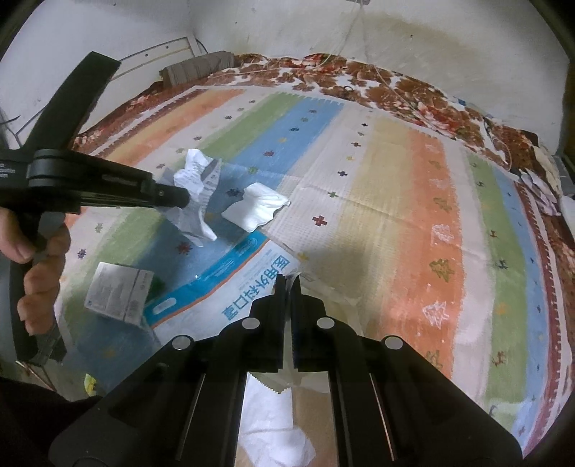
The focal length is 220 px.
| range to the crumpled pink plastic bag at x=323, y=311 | No crumpled pink plastic bag in this image |
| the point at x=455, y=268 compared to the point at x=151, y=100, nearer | The point at x=455, y=268 |
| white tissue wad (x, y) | x=257, y=210 |
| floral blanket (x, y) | x=395, y=90 |
